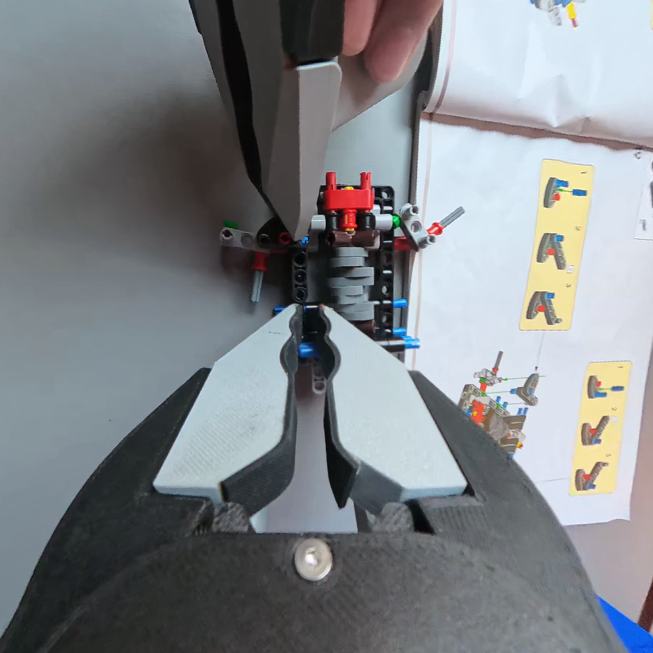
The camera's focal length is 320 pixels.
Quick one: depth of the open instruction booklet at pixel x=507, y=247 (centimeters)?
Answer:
About 19.8 centimeters.
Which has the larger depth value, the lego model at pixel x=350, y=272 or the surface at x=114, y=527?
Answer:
That's the lego model at pixel x=350, y=272.
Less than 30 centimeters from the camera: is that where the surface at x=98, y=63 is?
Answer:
yes
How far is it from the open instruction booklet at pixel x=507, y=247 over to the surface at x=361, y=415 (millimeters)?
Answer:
About 168 millimeters apart.
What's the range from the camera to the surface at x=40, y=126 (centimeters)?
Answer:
That's 13.3 centimeters.
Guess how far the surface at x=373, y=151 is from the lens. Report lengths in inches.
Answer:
It's 6.8 inches away.
